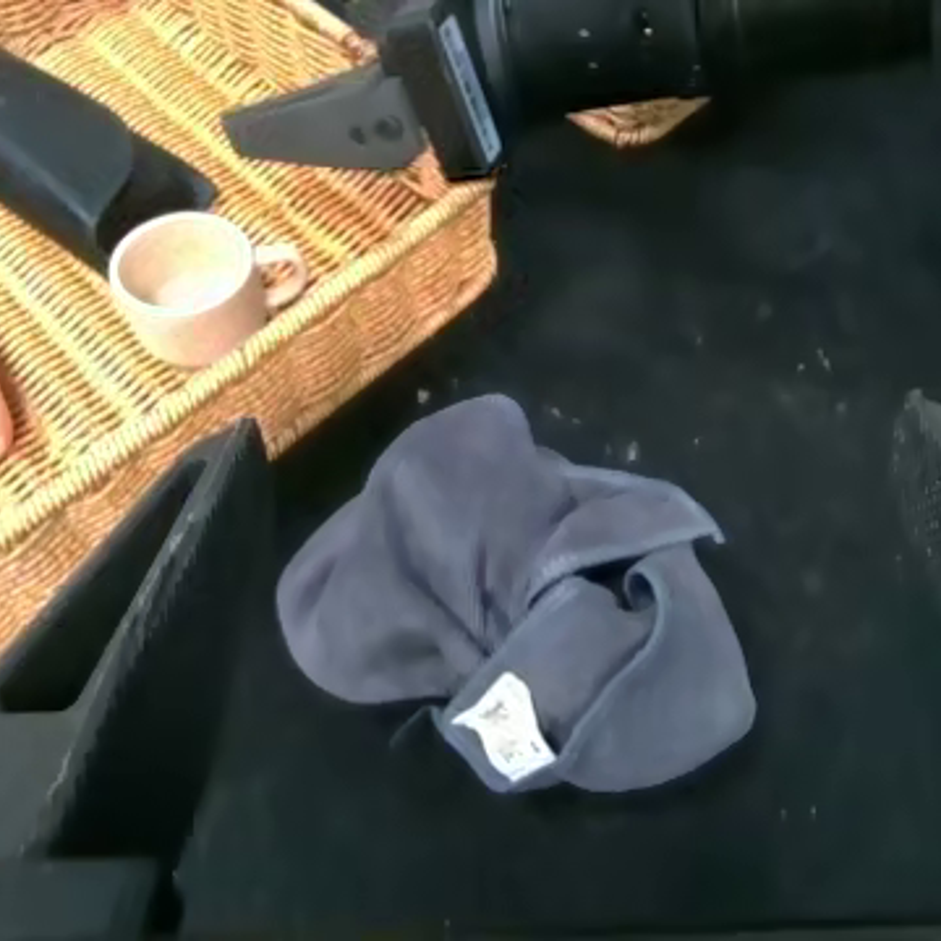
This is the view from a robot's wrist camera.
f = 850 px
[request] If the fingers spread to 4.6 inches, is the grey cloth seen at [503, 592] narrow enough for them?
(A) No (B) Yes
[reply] A
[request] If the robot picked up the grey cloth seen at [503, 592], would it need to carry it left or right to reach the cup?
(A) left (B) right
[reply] A
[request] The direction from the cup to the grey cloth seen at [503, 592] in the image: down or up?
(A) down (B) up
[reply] A
